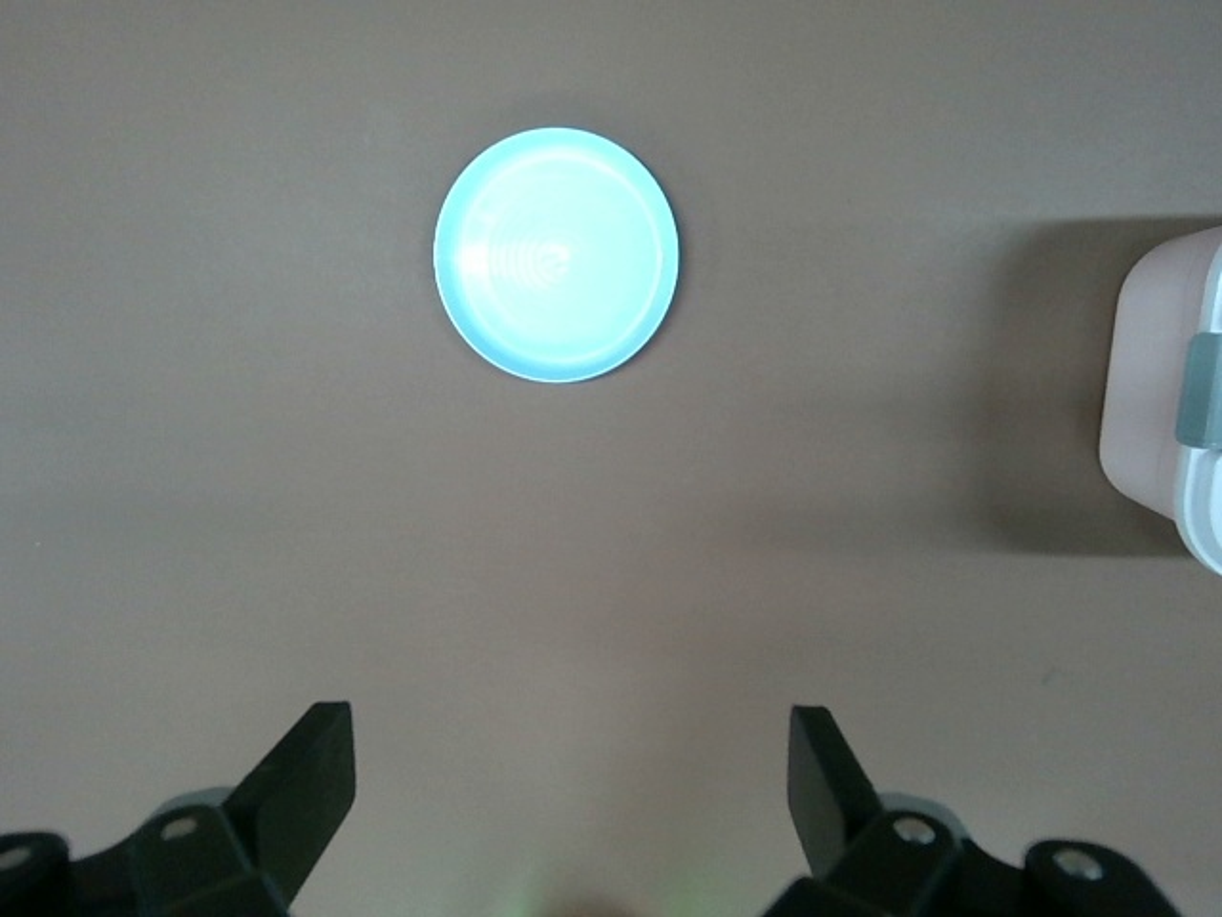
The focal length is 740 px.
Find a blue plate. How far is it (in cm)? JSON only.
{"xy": [554, 256], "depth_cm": 56.4}
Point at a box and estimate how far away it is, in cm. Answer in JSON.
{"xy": [1169, 411], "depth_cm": 46.2}
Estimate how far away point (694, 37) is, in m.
0.534
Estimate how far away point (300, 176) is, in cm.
57.2
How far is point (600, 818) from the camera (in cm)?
66.7
